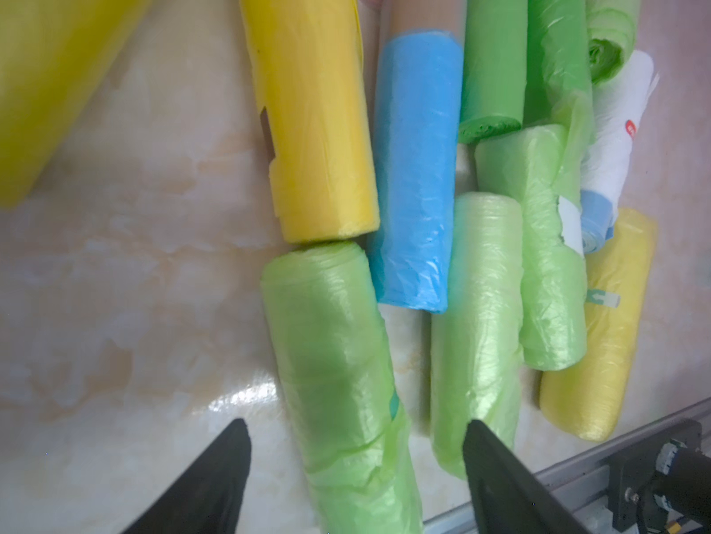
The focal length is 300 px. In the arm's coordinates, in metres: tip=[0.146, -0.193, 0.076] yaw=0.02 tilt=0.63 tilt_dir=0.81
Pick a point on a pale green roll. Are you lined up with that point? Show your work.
Pale green roll: pixel (332, 333)
Going straight down, the gripper lands at: (324, 398)
Gap right in the picture ≈ 0.002 m
Gap up in the picture ≈ 0.025 m
Picture right, in the arm's axes = (cos(yaw), sin(yaw)) = (cos(0.02), sin(0.02)) = (1.000, 0.020)
Picture up, in the arm's axes = (-sin(yaw), cos(yaw)) = (-0.020, 1.000)
Move = gap right × picture right + gap up × picture up = 0.002 × (1.000, 0.020) + 0.025 × (-0.020, 1.000) = (0.002, 0.025) m
Target = tip + move = (0.146, -0.193) + (0.002, 0.025) = (0.148, -0.168) m
Distance to move = √(0.002² + 0.025²) = 0.025 m
Lined up (within 0.02 m)? 0.025 ≥ 0.02, so no
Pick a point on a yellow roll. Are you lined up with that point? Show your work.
Yellow roll: pixel (317, 119)
Going straight down, the gripper lands at: (324, 398)
Gap right in the picture ≈ -0.003 m
Gap up in the picture ≈ 0.102 m
Picture right, in the arm's axes = (cos(yaw), sin(yaw)) = (cos(0.02), sin(0.02)) = (1.000, 0.020)
Picture up, in the arm's axes = (-sin(yaw), cos(yaw)) = (-0.020, 1.000)
Move = gap right × picture right + gap up × picture up = -0.003 × (1.000, 0.020) + 0.102 × (-0.020, 1.000) = (-0.005, 0.102) m
Target = tip + move = (0.146, -0.193) + (-0.005, 0.102) = (0.141, -0.091) m
Distance to move = √((-0.005)² + 0.102²) = 0.102 m
Lined up (within 0.02 m)? 0.102 ≥ 0.02, so no
